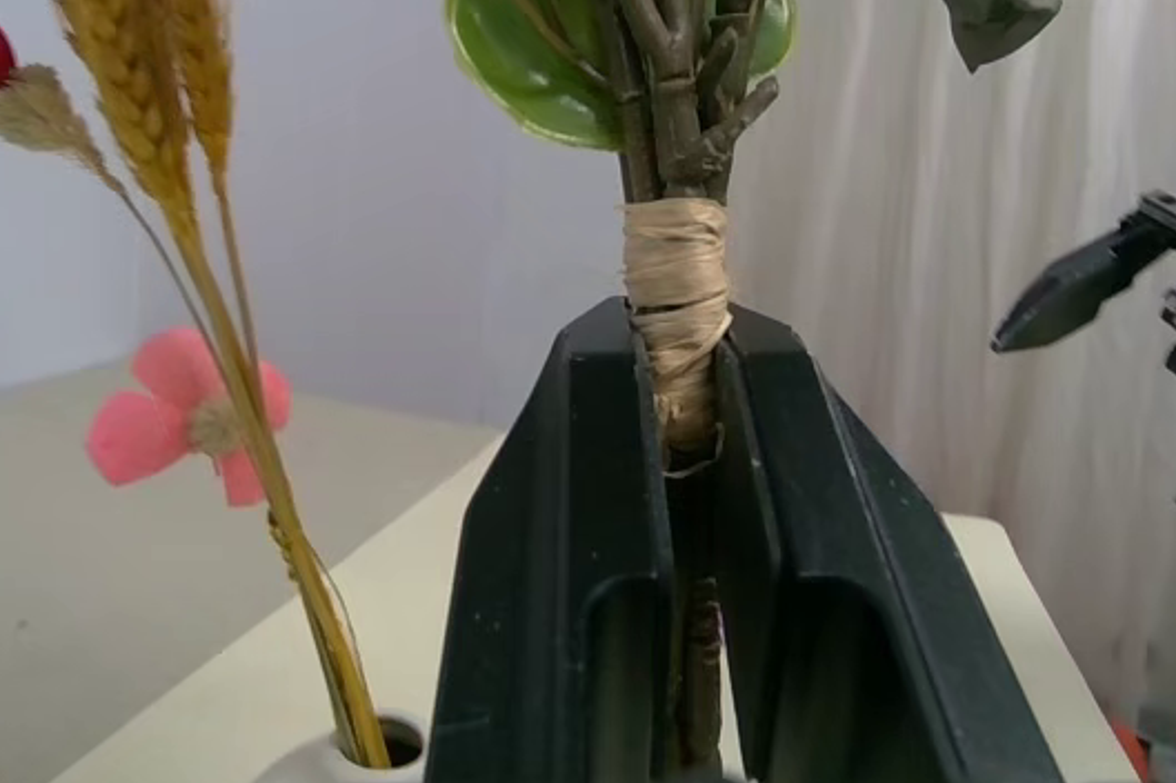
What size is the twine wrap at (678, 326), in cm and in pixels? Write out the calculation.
Real span ≈ 2.5 cm
Edges: (673, 198), (684, 450)
Span in the image = √((684 - 673)² + (450 - 198)²) = 252 px
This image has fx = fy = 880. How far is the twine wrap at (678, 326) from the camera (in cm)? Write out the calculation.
Depth = focal length × real span / span in the image = 880 × 2.5 / 252 = 8.7 cm
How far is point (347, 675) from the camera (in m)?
0.205
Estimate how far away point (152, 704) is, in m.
0.366
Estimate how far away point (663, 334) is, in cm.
8.7
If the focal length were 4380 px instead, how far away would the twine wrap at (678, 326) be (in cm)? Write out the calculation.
Depth = focal length × real span / span in the image = 4380 × 2.5 / 252 = 43.5 cm
